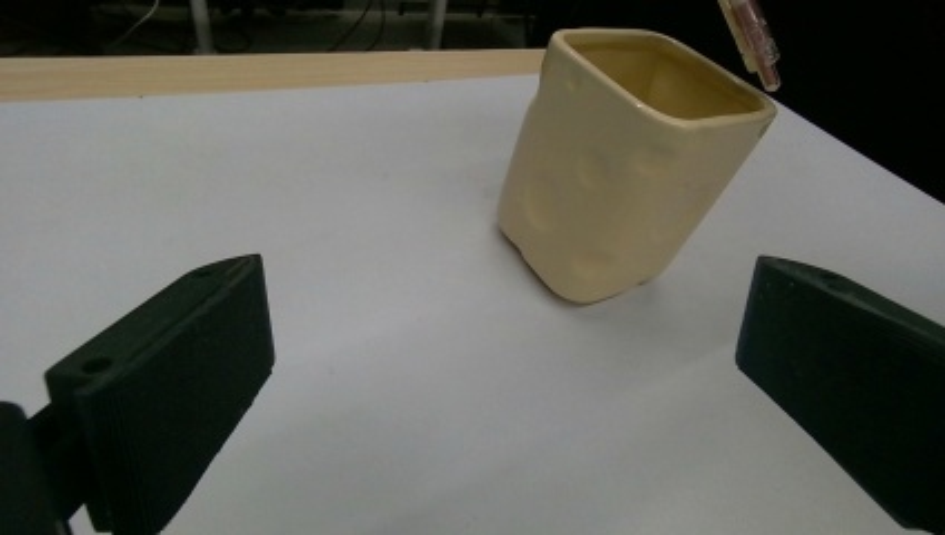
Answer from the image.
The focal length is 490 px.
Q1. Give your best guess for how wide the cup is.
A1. 0.10 metres.

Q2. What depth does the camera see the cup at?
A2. 0.19 metres.

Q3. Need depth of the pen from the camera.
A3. 0.18 metres.

